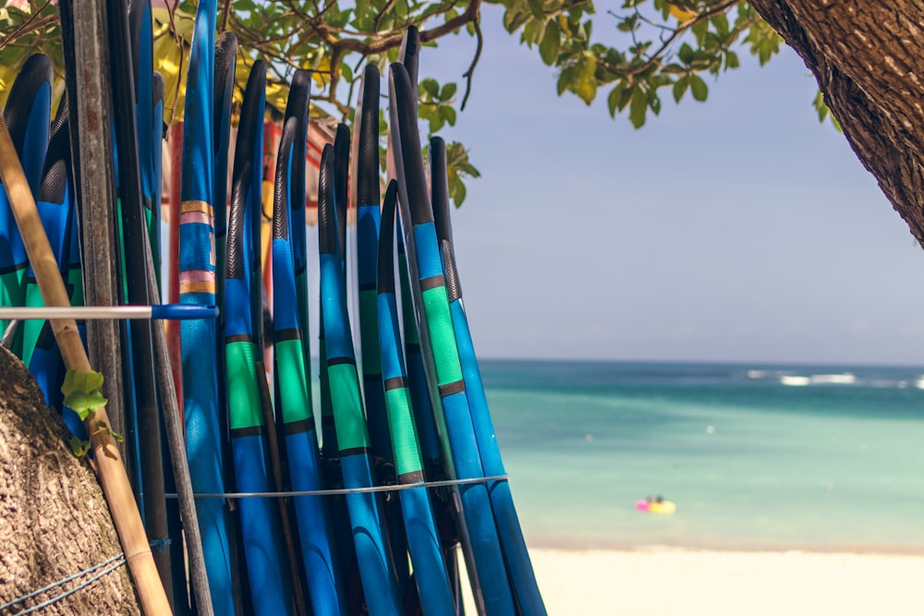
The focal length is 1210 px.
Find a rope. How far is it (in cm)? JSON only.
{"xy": [350, 489], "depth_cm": 297.2}
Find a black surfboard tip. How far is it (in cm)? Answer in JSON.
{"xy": [244, 167], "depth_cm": 316.0}
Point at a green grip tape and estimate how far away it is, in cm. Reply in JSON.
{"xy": [442, 335], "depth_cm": 306.7}
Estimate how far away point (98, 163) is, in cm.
248.8
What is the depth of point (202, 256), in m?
2.964
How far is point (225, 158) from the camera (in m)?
3.221
